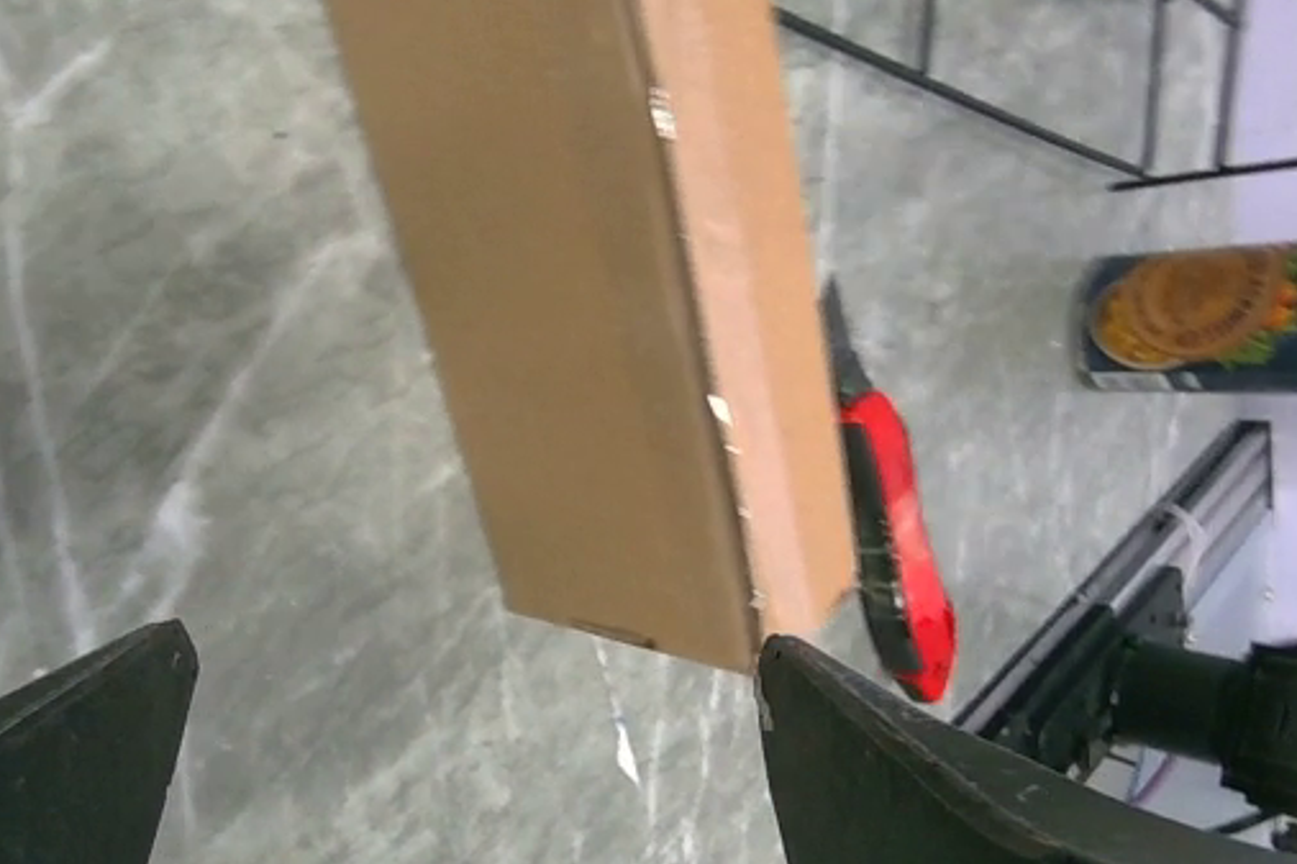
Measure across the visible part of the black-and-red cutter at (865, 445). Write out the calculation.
True span: about 18.5 cm
Endpoints: (826, 288), (930, 700)
Span in the image = sqrt((930 - 826)^2 + (700 - 288)^2) = 425 px
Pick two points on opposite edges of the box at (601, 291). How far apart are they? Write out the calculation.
True span: about 10.4 cm
Endpoints: (423, 321), (810, 257)
Span in the image = sqrt((810 - 423)^2 + (321 - 257)^2) = 392 px
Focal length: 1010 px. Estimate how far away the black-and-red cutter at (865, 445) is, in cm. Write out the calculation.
Depth = focal length * true span / span in the image = 1010 * 18.5 / 425 = 44.0 cm
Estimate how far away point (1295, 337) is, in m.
0.45
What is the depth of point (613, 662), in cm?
34.7
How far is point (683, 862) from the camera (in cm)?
38.4
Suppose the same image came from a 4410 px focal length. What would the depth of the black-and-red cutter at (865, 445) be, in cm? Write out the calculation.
Depth = focal length * true span / span in the image = 4410 * 18.5 / 425 = 192.0 cm
